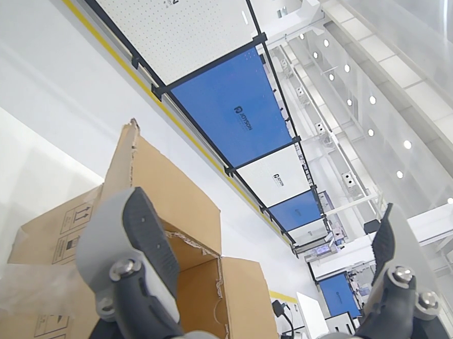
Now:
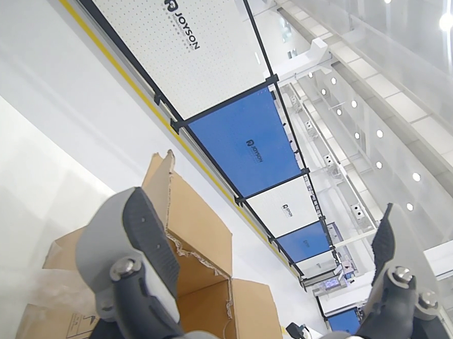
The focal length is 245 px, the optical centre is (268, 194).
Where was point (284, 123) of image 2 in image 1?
[274, 90]
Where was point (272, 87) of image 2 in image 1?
[260, 49]
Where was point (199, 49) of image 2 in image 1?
[178, 3]
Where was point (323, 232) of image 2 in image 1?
[314, 201]
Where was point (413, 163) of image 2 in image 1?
[405, 130]
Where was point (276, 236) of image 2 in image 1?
[267, 206]
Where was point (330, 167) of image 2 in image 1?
[322, 135]
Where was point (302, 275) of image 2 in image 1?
[294, 243]
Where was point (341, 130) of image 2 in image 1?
[333, 96]
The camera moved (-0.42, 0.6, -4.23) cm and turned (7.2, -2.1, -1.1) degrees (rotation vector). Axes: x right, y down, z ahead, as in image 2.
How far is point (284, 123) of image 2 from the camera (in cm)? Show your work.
Same point in image 1: (274, 90)
Lens distortion: small
Corrected for the turn = (274, 90) rotated by (-7.2, 2.1, 1.1) degrees = (284, 125)
Parallax in y = 125 - 123 = 2 px, too small to triangulate
Depth ≈ 279.0 cm
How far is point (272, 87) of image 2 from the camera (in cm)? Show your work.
Same point in image 1: (260, 49)
Lens distortion: small
Corrected for the turn = (260, 49) rotated by (-7.2, 2.1, 1.1) degrees = (272, 88)
Parallax in y = 88 - 87 = 1 px, too small to triangulate
Depth ≈ 243.3 cm
